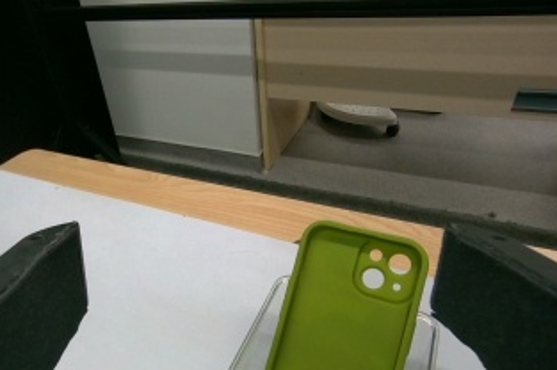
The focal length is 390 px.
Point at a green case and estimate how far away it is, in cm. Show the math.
Location: (340, 345)
Opposite edges: (279, 320), (407, 352)
Apparent span = sqrt((407 - 279)^2 + (352 - 320)^2) = 132 px
True span ≈ 7.5 cm
Depth = focal length * true span / apparent span = 390 * 7.5 / 132 = 22.2 cm
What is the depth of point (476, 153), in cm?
161.9
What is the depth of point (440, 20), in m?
1.081
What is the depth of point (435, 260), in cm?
37.6
